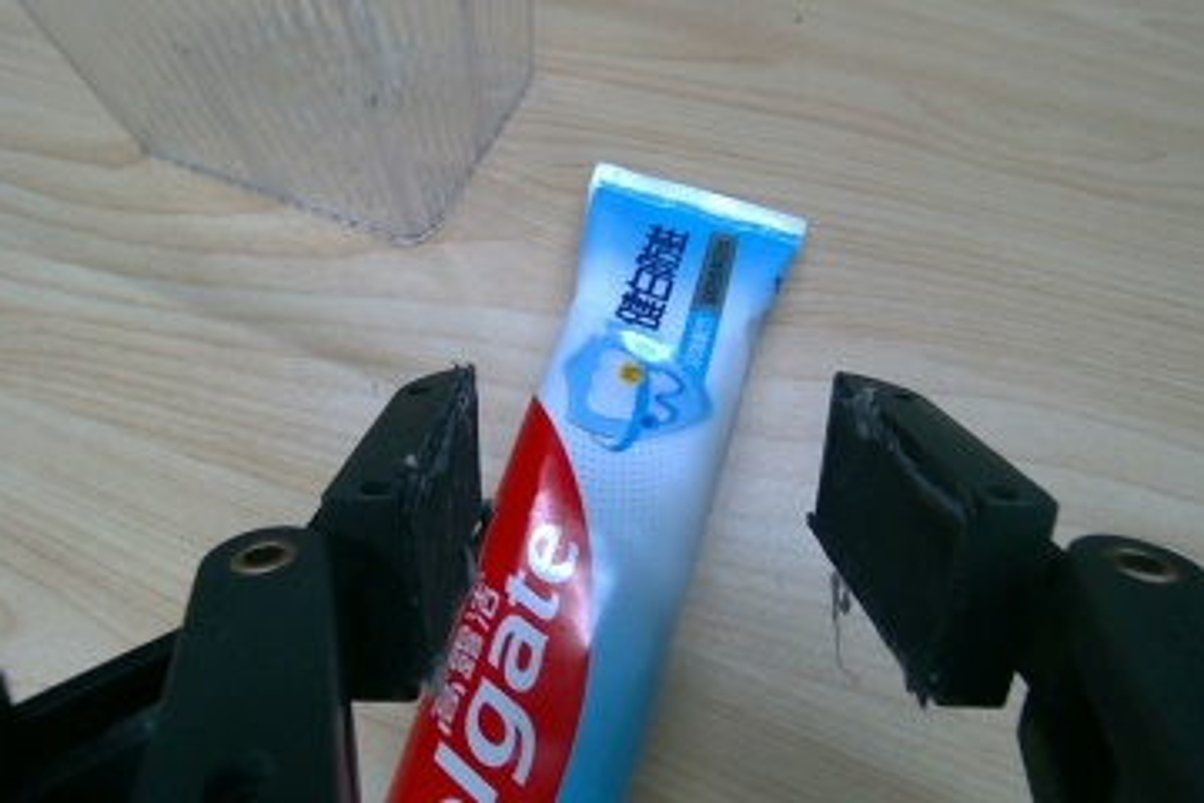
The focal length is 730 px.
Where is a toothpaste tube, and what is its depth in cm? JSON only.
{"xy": [530, 721], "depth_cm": 12.0}
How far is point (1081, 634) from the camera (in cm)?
6.2
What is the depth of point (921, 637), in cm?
7.9
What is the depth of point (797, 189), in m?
0.21
